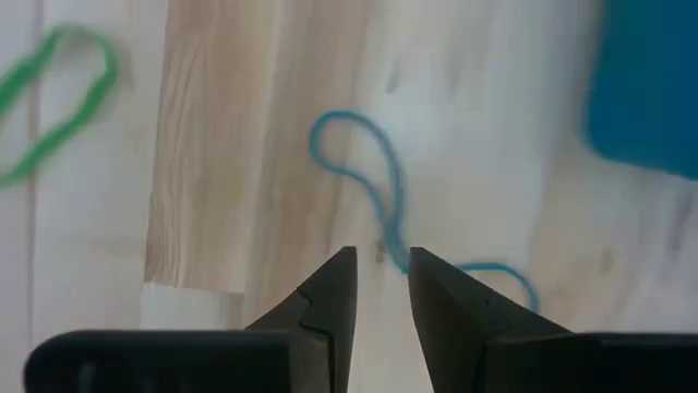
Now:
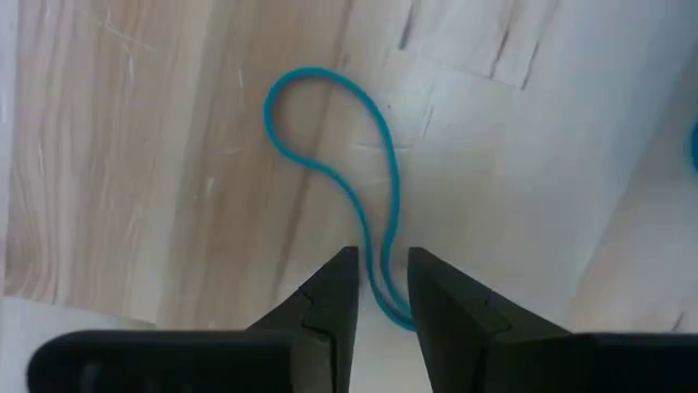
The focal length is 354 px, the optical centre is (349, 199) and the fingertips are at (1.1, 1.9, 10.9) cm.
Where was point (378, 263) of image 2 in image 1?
[393, 238]
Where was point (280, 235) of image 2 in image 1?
[328, 221]
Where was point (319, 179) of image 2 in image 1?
[348, 181]
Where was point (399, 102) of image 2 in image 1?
[393, 126]
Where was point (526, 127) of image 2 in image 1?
[470, 133]
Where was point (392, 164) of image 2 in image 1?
[394, 166]
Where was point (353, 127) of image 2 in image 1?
[367, 145]
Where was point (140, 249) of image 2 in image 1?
[234, 242]
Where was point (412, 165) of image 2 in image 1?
[406, 166]
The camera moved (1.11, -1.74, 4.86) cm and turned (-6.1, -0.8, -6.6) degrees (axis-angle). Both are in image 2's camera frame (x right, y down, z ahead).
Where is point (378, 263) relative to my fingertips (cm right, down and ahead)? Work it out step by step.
Same point in image 1: (393, 238)
Lens distortion: small
With the camera's turn undone = (393, 238) rotated by (6.1, 0.8, 6.6) degrees = (395, 205)
Disparity in y = 205 - 263 = -58 px
Pixels from centre = 205 - 199 = 6 px
Depth = (focal length * move down - pixels from centre * move ahead) / disparity = (354 * (-1.74) - 6 * 4.86) / (-58) = (-615.96 - 29.16) / (-58) = -645.12 / (-58) = 11.1 cm
Right of the camera = (x - centre x) * depth / focal length = (378 - 349) * 11.1 / 354 = 0.9 cm
Down from the camera = (y - centre y) * depth / focal length = (263 - 199) * 11.1 / 354 = 2.0 cm
Offset = (right, down, depth) - fingertips = (0.9, 2.0, 11.1) - (1.1, 1.9, 10.9) = (-0.2, 0.1, 0.2) cm
Would the fingertips close on that exact spot? yes
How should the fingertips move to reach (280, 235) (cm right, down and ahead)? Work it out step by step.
Same point in image 1: (328, 221)
Lens distortion: small
With the camera's turn undone = (328, 221) rotated by (6.1, 0.8, 6.6) degrees = (333, 181)
Disparity in y = 181 - 235 = -54 px
Pixels from centre = 181 - 199 = -18 px
Depth = (focal length * move down - pixels from centre * move ahead) / disparity = (354 * (-1.74) - (-18) * 4.86) / (-54) = (-615.96 - (-87.48)) / (-54) = -528.48 / (-54) = 9.8 cm
Right of the camera = (x - centre x) * depth / focal length = (280 - 349) * 9.8 / 354 = -1.9 cm
Down from the camera = (y - centre y) * depth / focal length = (235 - 199) * 9.8 / 354 = 1.0 cm
Offset = (right, down, depth) - fingertips = (-1.9, 1.0, 9.8) - (1.1, 1.9, 10.9) = (-3.0, -0.9, -1.1) cm
Would the fingertips close on that exact spot? maybe
